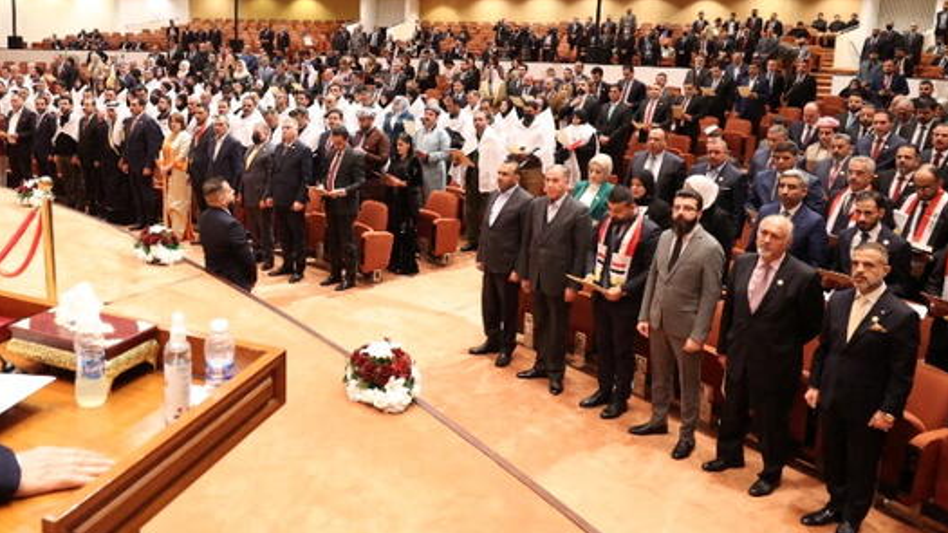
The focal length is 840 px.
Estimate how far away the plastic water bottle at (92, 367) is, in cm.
167.0
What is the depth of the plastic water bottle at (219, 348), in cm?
178.7
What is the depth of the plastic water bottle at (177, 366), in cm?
164.4
